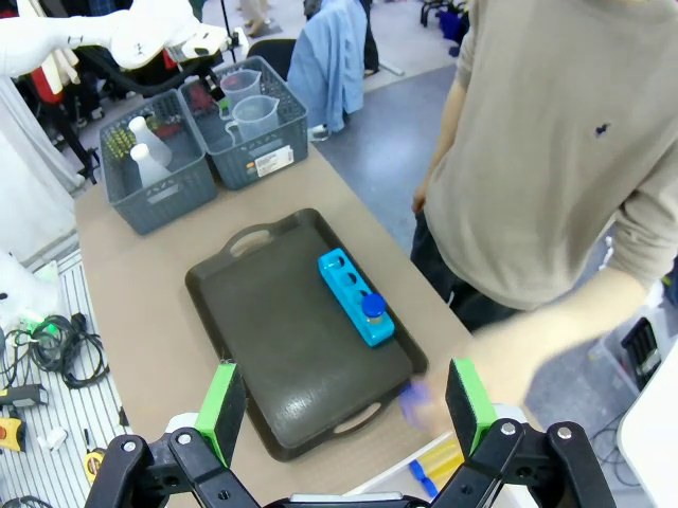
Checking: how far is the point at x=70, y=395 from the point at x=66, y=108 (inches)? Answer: Around 95.3 inches, point to point.
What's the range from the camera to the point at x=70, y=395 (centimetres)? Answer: The depth is 71.6 centimetres.
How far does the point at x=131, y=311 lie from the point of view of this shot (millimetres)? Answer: 677 millimetres, roughly.
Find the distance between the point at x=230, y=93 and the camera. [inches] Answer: 31.4 inches.
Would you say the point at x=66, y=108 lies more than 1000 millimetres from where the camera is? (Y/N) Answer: Y
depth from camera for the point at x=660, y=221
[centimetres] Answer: That's 33.7 centimetres.
